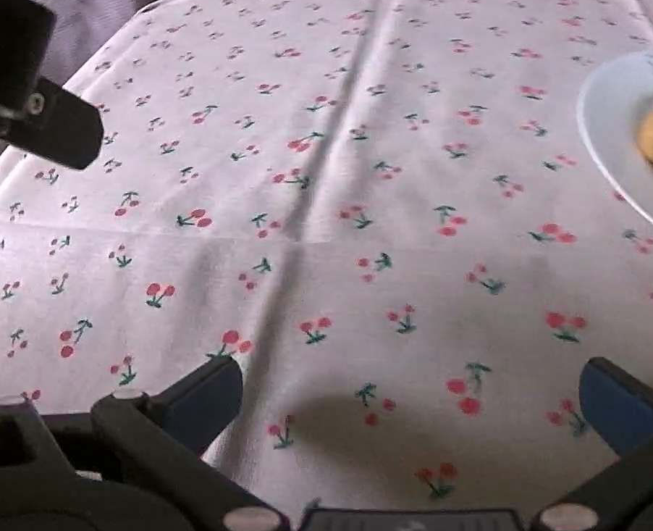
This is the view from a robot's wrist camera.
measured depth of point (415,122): 27cm
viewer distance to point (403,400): 17cm
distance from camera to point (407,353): 18cm
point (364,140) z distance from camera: 26cm
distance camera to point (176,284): 22cm
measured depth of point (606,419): 11cm
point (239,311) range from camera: 20cm
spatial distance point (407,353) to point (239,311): 7cm
